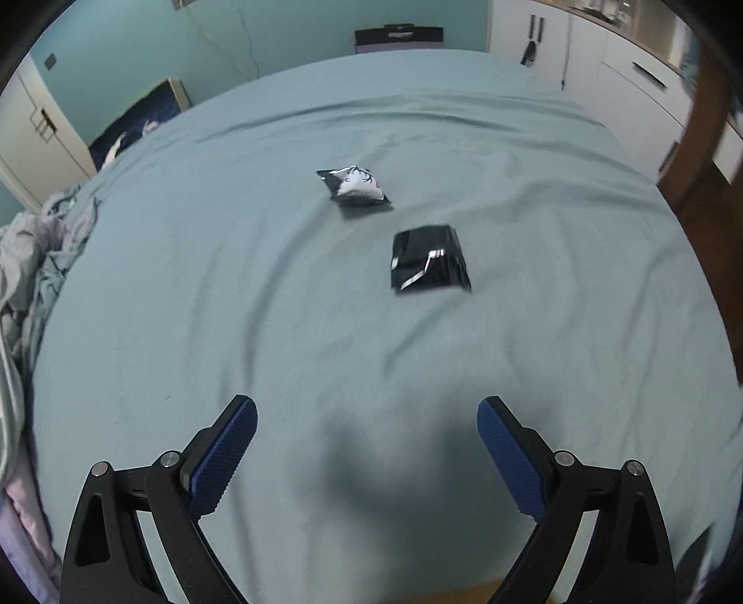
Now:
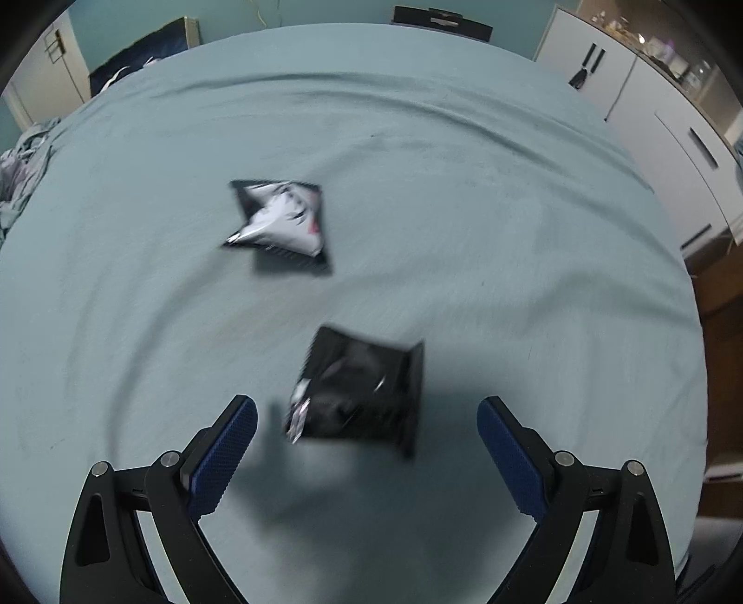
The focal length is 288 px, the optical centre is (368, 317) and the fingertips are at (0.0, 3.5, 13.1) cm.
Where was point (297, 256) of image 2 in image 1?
[372, 202]
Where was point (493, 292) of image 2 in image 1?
[486, 201]
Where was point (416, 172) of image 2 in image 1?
[421, 152]
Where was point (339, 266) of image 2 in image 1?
[395, 205]
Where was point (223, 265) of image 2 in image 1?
[323, 219]
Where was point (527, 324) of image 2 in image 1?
[514, 215]
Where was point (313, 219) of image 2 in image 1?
[375, 182]
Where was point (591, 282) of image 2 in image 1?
[550, 187]
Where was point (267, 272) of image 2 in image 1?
[353, 217]
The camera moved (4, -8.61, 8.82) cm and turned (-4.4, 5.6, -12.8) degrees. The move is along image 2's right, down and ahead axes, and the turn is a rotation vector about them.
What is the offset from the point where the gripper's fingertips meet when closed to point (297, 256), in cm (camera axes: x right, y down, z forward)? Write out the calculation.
Match in image 1: (372, 202)
Lens distortion: too large to triangulate
Depth by eye ≈ 14.1 cm
Right of the camera ≈ -3.6 cm
Down from the camera ≈ -3.1 cm
Offset = (right, down, depth) - fingertips = (-3.6, -3.1, 14.1) - (0.0, 3.5, 13.1) = (-3.6, -6.6, 1.0) cm
Is that point where the fingertips would close? no
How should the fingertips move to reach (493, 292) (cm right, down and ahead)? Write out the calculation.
Match in image 1: (486, 201)
Lens distortion: too large to triangulate
Depth by eye ≈ 15.0 cm
Right of the camera ≈ 7.0 cm
Down from the camera ≈ -1.4 cm
Offset = (right, down, depth) - fingertips = (7.0, -1.4, 15.0) - (0.0, 3.5, 13.1) = (7.0, -4.9, 1.9) cm
Is that point where the fingertips would close? no
